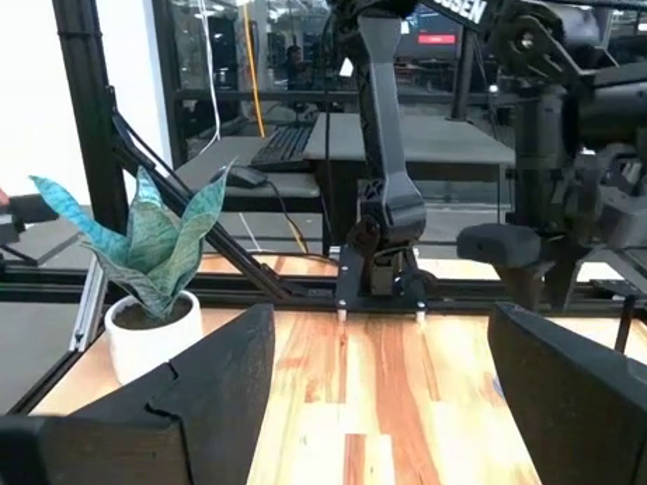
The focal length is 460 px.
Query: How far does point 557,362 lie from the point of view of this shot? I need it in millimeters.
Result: 75 millimeters.
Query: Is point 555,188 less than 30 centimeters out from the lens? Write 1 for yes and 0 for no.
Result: 0
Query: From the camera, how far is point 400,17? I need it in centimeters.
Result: 53.8 centimeters.
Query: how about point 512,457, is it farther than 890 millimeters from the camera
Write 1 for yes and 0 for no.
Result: 0
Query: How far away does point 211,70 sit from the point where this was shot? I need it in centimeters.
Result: 351.0 centimeters.
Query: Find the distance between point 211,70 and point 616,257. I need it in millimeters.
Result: 3171 millimeters.
